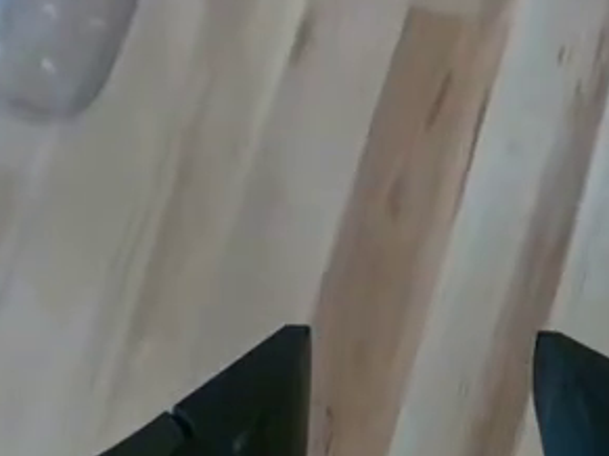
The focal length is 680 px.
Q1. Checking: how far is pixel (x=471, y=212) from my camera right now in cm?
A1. about 26.6 cm

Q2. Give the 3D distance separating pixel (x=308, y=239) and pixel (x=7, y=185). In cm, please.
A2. about 14.2 cm

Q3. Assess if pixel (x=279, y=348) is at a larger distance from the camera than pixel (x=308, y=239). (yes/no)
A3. no

